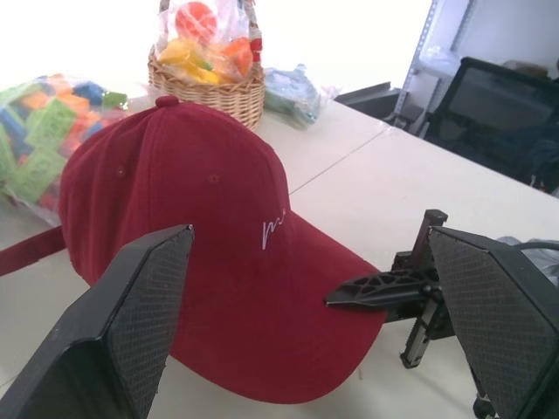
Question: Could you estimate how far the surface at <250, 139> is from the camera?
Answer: 8.8 in

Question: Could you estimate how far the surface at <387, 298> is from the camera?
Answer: 8.9 in

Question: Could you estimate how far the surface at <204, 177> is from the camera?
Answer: 8.1 in

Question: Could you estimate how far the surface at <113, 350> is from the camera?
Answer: 2.3 in

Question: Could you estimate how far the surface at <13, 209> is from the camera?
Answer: 15.2 in

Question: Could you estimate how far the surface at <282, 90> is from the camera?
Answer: 27.9 in

